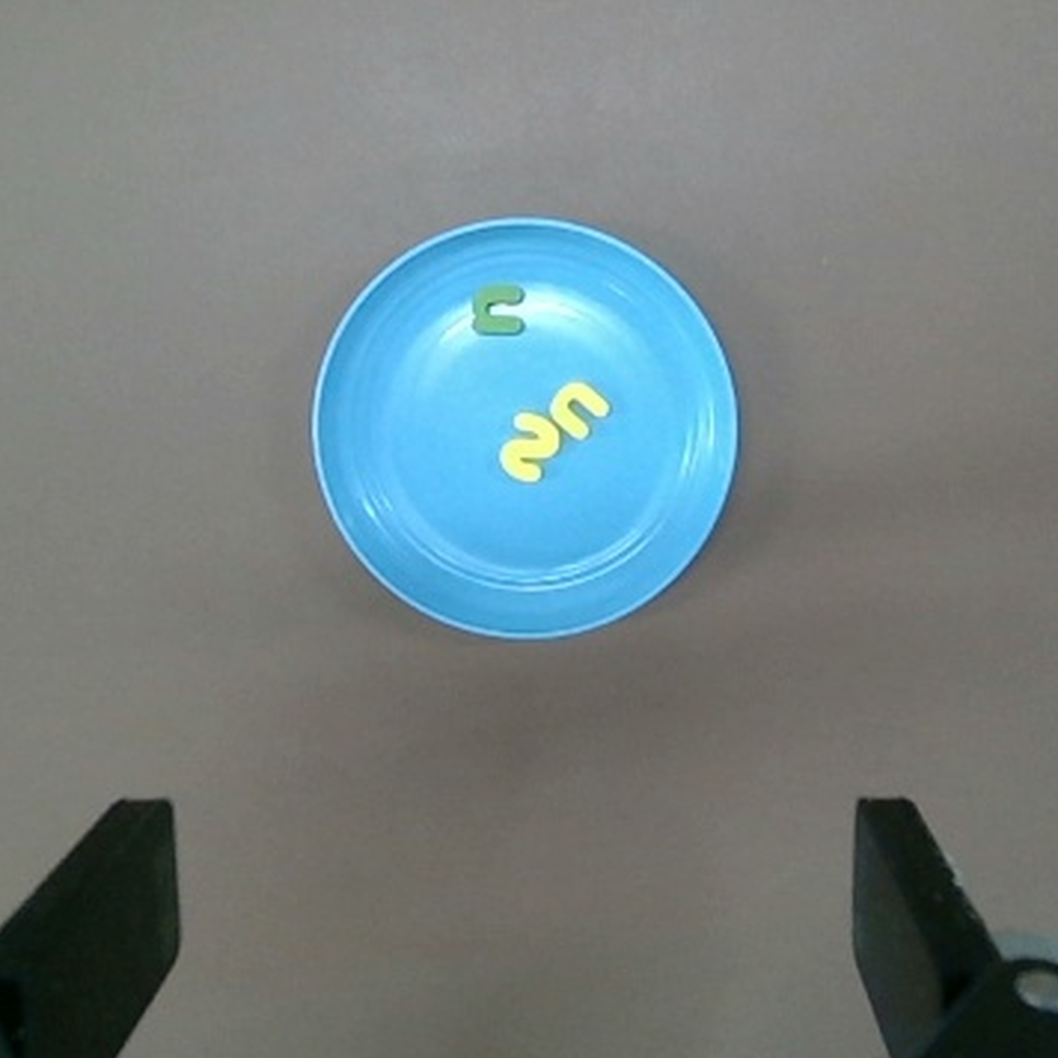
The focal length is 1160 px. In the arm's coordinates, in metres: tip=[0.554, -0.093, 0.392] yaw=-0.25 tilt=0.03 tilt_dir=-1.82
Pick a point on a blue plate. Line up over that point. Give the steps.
Blue plate: at (554, 545)
Where the gripper would land: (571, 419)
Gap right in the picture ≈ -0.009 m
Gap up in the picture ≈ -0.061 m
Picture right, in the arm's axes = (cos(yaw), sin(yaw)) = (cos(-0.25), sin(-0.25)) = (0.969, -0.247)
Picture up, in the arm's axes = (-sin(yaw), cos(yaw)) = (0.247, 0.969)
Move = gap right × picture right + gap up × picture up = -0.009 × (0.969, -0.247) + (-0.061) × (0.247, 0.969) = (-0.024, -0.057) m
New position = tip + move = (0.554, -0.093) + (-0.024, -0.057) = (0.530, -0.150) m
Distance to move = √((-0.024)² + (-0.057)²) = 0.062 m
Lined up before moving (within 0.02 m)? 0.062 ≥ 0.02, so no
